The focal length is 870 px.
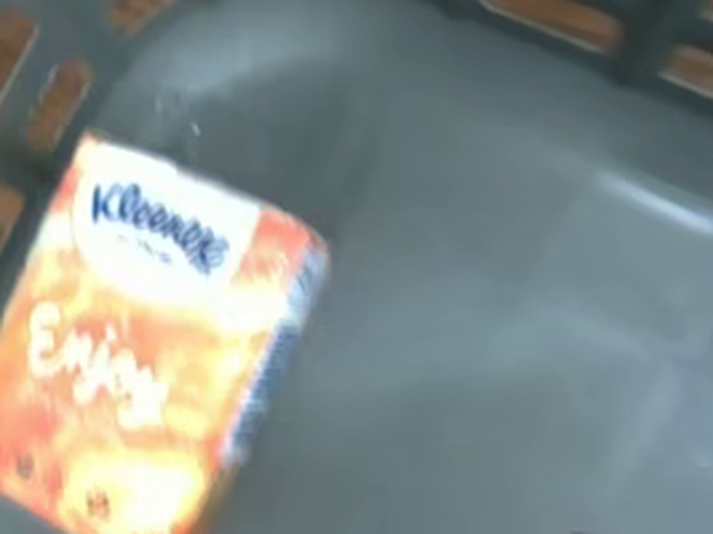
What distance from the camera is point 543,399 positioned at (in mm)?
187

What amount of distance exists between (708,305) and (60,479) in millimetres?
133

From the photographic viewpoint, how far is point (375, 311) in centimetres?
19.4

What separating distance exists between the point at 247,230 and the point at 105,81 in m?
0.051

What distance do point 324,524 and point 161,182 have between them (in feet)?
0.267

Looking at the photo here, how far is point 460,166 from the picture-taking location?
0.636ft

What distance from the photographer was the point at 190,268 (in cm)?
16.7

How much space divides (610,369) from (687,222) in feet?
0.108

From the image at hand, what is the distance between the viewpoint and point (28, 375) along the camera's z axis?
6.61 inches

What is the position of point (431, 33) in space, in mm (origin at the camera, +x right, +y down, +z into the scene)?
(15, -49, 188)

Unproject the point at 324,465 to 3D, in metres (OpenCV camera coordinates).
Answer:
(-0.008, 0.043, 0.191)

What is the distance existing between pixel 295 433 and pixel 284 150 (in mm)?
64

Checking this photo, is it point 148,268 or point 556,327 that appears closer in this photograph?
point 148,268

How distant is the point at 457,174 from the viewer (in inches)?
7.63

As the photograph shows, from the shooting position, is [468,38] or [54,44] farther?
[468,38]

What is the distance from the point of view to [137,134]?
0.642 ft

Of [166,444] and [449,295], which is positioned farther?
[449,295]

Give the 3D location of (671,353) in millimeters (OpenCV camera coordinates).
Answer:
(61, 17, 185)

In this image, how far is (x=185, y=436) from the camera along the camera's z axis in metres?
0.166

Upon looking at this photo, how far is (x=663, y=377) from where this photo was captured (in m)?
0.184

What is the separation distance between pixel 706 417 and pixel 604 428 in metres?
0.018
